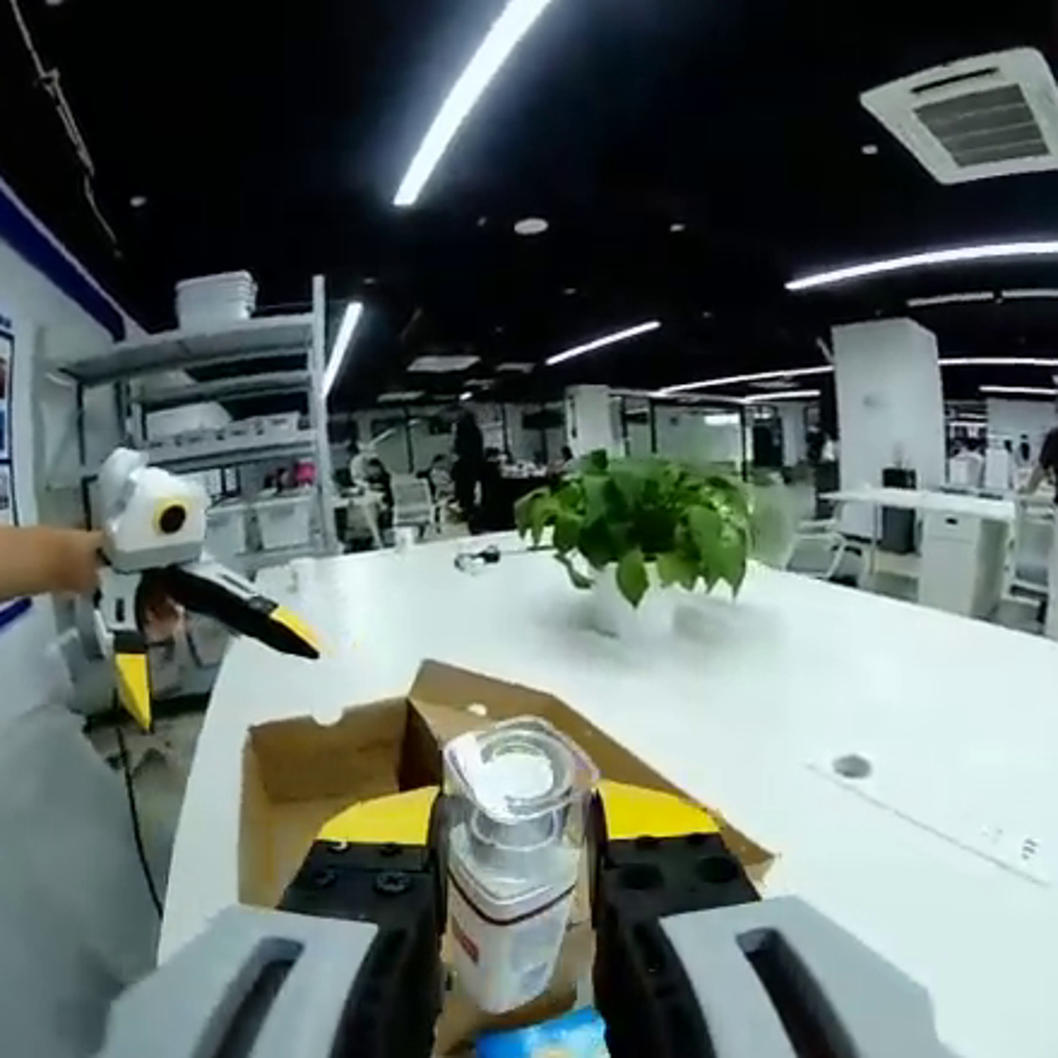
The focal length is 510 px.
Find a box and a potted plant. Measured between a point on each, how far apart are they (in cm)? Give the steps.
Box: at (308, 770), depth ≈ 40.5 cm
Potted plant: at (650, 522), depth ≈ 68.5 cm
Offset across the image ≈ 44.5 cm
Depth offset = 68.5 - 40.5 = 28.0 cm
Total distance = sqrt(offset across the image^2 + depth offset^2) = sqrt(44.5^2 + 28.0^2) = 52.6 cm
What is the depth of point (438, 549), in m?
1.736
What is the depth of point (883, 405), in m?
4.250
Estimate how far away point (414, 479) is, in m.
5.789
